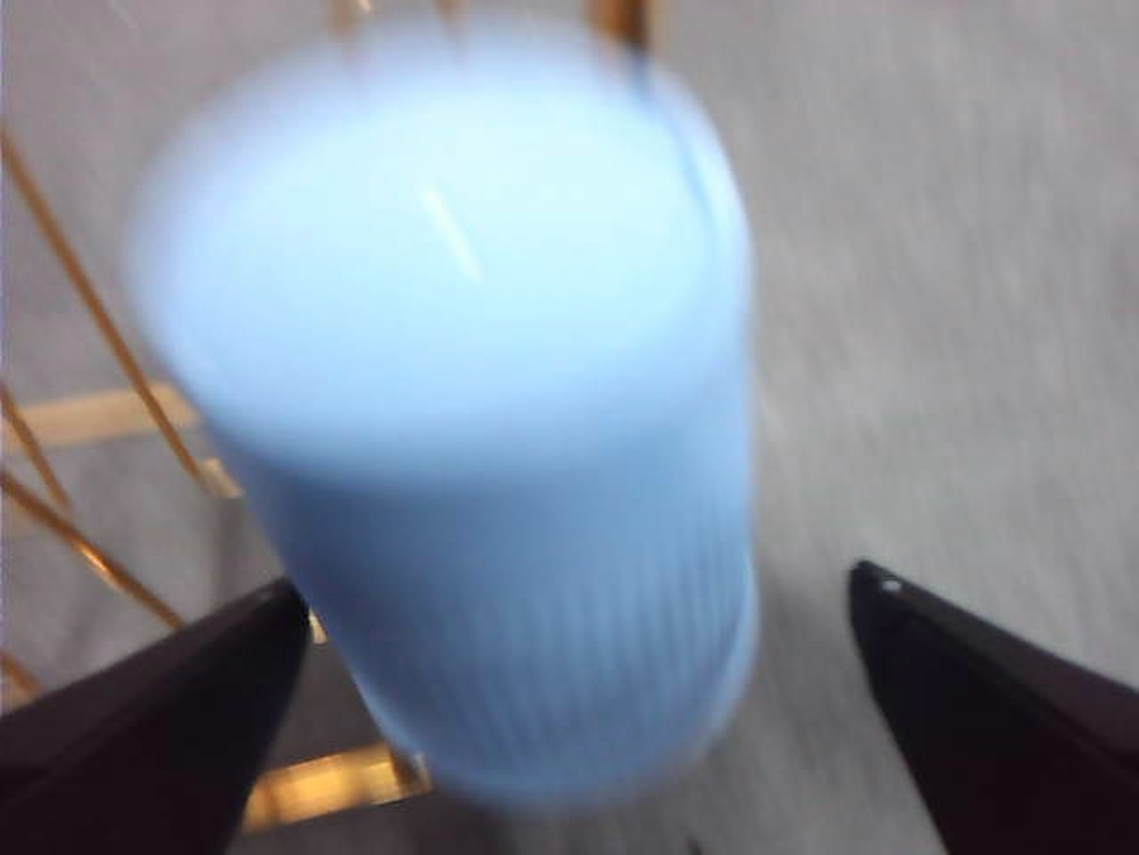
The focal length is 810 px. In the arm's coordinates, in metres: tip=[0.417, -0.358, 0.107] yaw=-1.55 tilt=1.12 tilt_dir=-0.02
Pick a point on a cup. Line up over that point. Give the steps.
Cup: pixel (483, 410)
Spot straight below the gripper: (582, 592)
Gap right in the image ≈ -0.014 m
Gap up in the image ≈ -0.017 m (measured parallel to the ground, though from here the point appears above the landing spot)
Image right, in the arm's axes = (cos(yaw), sin(yaw)) = (cos(-1.55), sin(-1.55)) = (0.021, -1.000)
Image up, in the arm's axes = (-sin(yaw), cos(yaw)) = (1.000, 0.021)
Move = gap right × image right + gap up × image up = -0.014 × (0.021, -1.000) + (-0.017) × (1.000, 0.021) = (-0.017, 0.014) m
New position = tip + move = (0.417, -0.358) + (-0.017, 0.014) = (0.400, -0.344) m
Distance to move = √((-0.017)² + 0.014²) = 0.022 m
Lined up before moving (within 0.02 m)? 0.022 ≥ 0.02, so no
